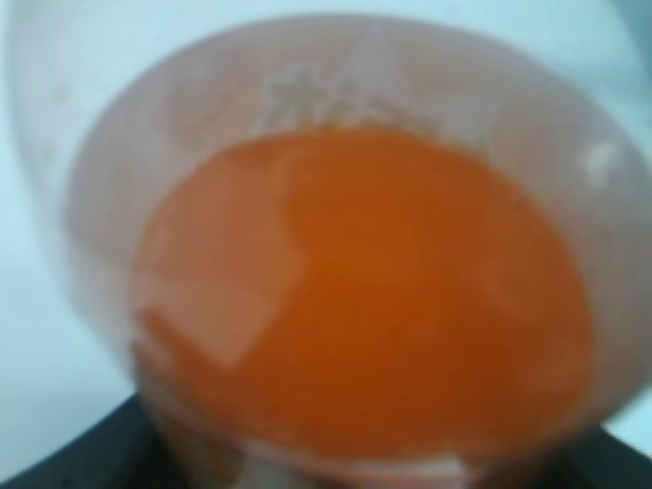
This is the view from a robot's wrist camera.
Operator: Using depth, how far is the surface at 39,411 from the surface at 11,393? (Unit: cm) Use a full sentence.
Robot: The estimated distance from the surface at 11,393 to the surface at 39,411 is 1.6 centimetres.
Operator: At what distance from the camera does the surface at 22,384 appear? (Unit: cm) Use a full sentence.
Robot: The distance between the camera and the surface at 22,384 comes out to 20.6 centimetres.
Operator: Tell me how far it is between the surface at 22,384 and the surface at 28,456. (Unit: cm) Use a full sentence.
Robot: A string stretched from the surface at 22,384 to the surface at 28,456 would measure 3.1 centimetres.
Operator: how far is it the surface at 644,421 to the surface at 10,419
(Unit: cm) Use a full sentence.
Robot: The 3D distance between the surface at 644,421 and the surface at 10,419 comes to 24.5 centimetres.
